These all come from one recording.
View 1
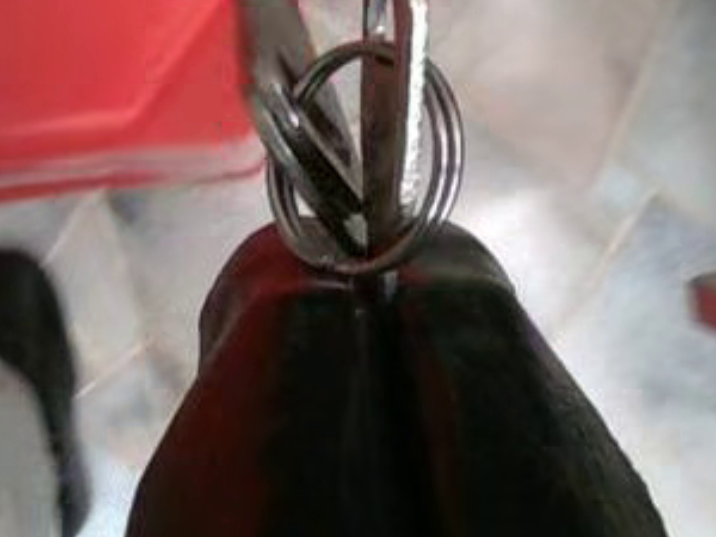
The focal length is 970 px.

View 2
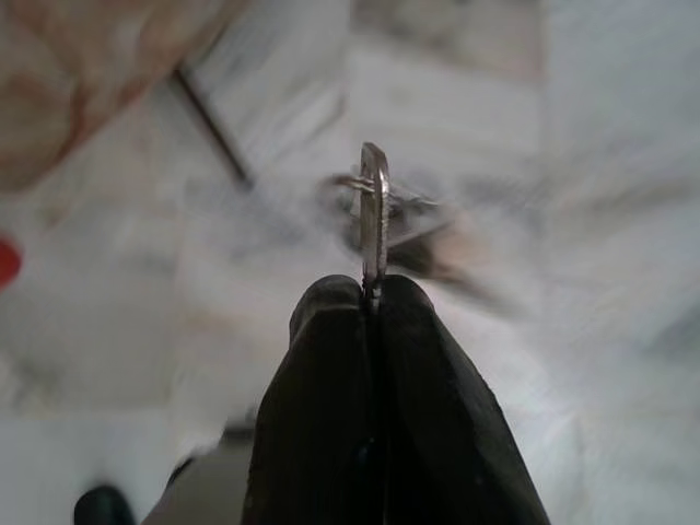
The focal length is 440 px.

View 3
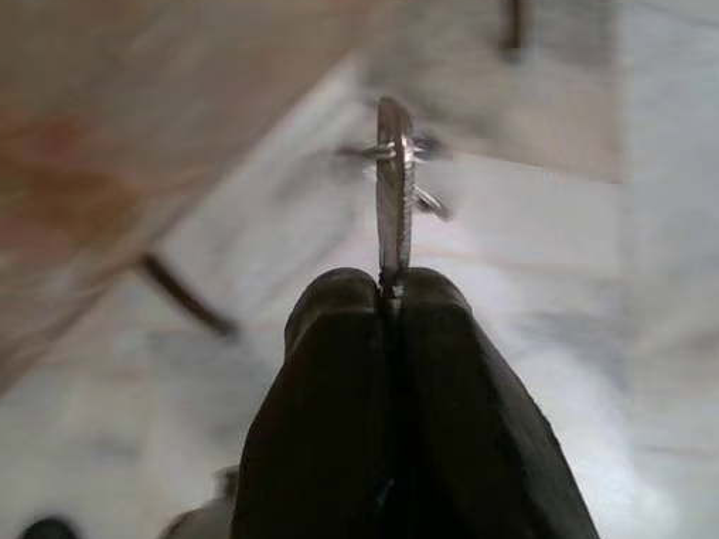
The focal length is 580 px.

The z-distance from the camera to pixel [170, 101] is 29.4 cm.
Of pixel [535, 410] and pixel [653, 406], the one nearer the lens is pixel [535, 410].
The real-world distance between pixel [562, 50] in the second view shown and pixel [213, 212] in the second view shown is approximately 72.7 cm.
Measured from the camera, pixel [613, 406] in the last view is 68.2 cm away.
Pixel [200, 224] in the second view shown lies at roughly 67.4 cm from the camera.
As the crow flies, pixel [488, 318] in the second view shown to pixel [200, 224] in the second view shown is 46.0 cm.
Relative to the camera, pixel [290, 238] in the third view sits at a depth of 68.7 cm.
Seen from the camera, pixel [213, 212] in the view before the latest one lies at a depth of 67.5 cm.
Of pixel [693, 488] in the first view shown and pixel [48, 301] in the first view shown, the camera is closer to pixel [48, 301] in the first view shown.
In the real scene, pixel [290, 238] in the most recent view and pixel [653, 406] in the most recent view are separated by 48.4 cm, point to point.
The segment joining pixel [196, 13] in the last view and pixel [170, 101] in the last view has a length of 5.2 cm.
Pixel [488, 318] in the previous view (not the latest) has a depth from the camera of 64.8 cm.
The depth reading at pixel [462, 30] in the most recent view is 76.5 cm.
